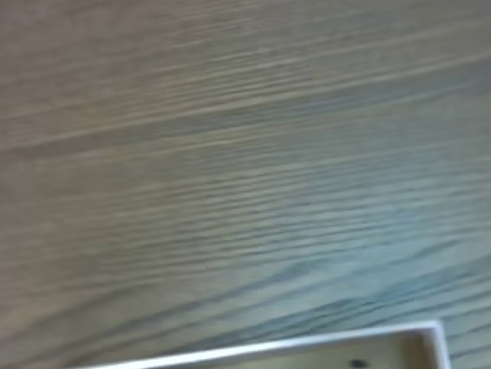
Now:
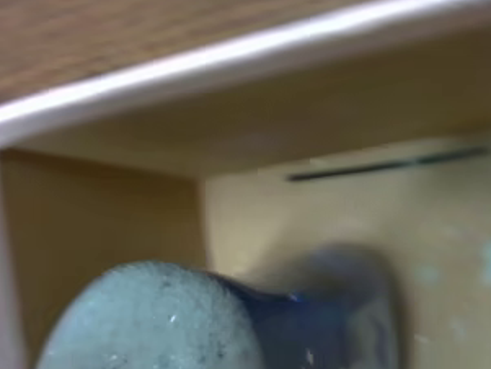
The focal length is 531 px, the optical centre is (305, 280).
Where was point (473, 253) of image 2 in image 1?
out of view
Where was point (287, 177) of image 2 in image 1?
out of view
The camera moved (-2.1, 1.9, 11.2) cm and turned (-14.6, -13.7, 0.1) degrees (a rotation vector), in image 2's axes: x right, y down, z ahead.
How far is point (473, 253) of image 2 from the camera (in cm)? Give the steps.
In image 1: out of view, so can't triangulate
Depth by eye ≈ 17.1 cm
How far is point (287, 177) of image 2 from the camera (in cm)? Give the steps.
In image 1: out of view, so can't triangulate
Depth by eye ≈ 18.7 cm
